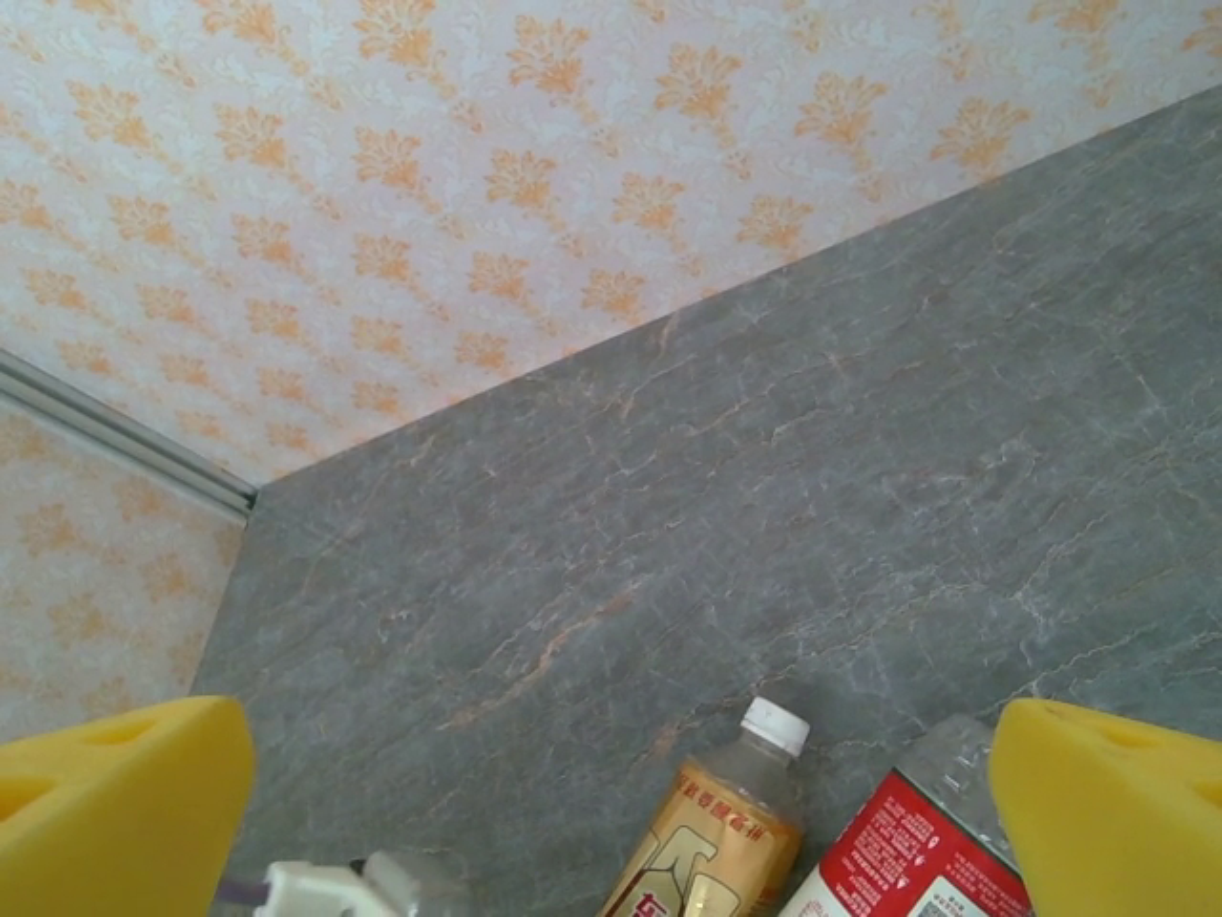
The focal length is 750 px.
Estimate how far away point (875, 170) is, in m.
0.511
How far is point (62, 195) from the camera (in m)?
0.569
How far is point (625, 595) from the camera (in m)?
0.499
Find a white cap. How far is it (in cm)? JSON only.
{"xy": [770, 721], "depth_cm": 35.5}
